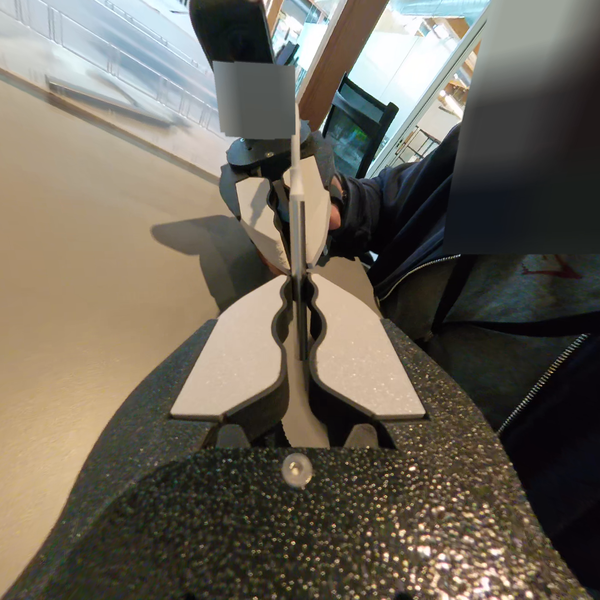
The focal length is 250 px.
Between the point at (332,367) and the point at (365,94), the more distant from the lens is the point at (365,94).
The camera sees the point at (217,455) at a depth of 0.051 meters.
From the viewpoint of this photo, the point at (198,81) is 0.273 meters away.
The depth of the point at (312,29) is 4.255 meters.
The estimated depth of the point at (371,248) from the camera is 0.435 meters.
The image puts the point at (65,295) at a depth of 0.152 meters.
